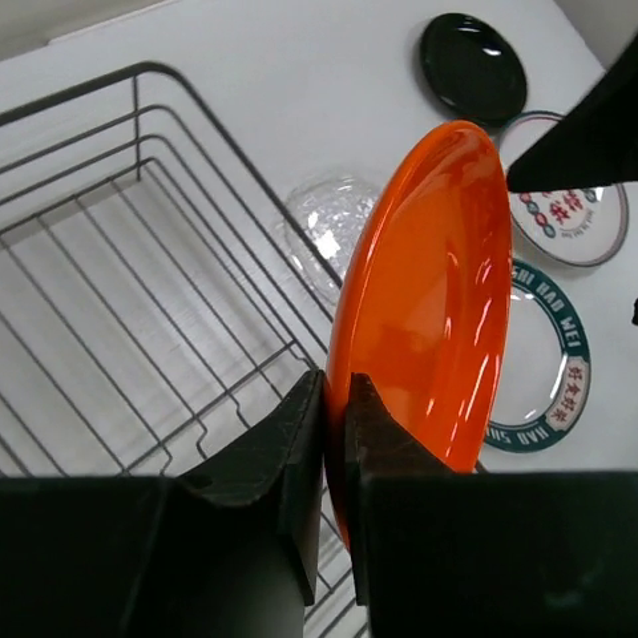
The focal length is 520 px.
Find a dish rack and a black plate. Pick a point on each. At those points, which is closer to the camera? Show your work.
Dish rack: pixel (121, 315), depth: about 40.5 cm
Black plate: pixel (473, 72), depth: about 61.4 cm
Depths: 40.5 < 61.4
Answer: dish rack
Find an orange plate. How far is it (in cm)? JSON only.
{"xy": [420, 324], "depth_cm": 18.4}
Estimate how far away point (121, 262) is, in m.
0.41
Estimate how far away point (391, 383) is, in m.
0.17
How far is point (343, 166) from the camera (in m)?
0.52
